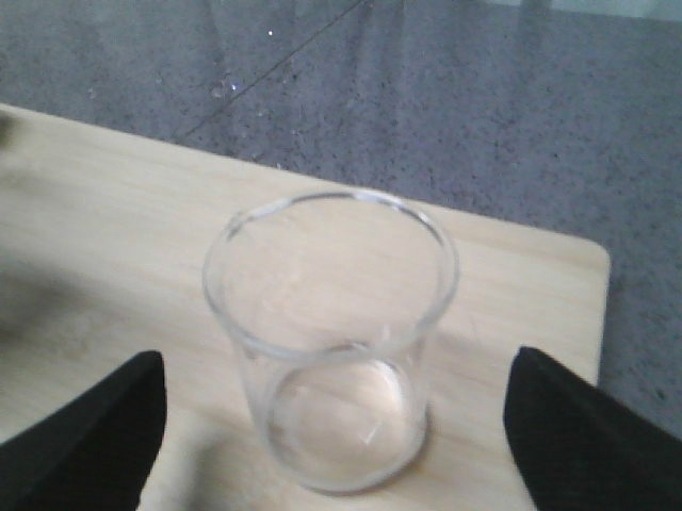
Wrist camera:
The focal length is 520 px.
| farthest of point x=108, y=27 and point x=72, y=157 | point x=108, y=27 |
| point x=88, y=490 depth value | 3.2 in |
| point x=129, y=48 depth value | 15.3 in |
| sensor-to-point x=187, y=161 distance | 9.4 in |
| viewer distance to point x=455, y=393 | 5.8 in |
